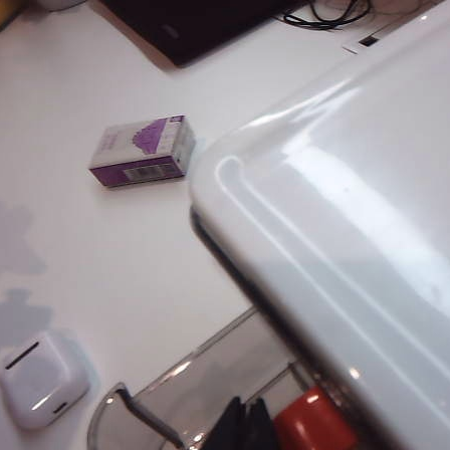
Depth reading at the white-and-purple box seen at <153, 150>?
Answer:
14.4 in or so.
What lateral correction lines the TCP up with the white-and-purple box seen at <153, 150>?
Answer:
Approximately 4.2 in to the left.
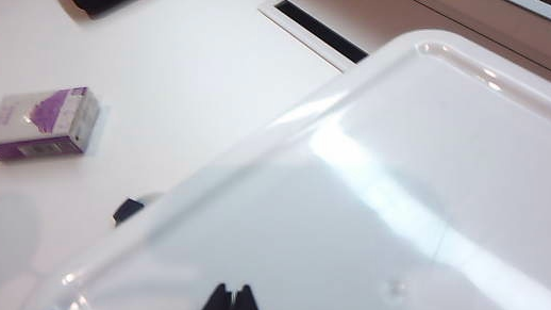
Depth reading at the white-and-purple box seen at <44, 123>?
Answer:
14.8 in or so.
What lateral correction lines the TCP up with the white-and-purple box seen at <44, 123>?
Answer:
Approximately 7.1 in to the left.
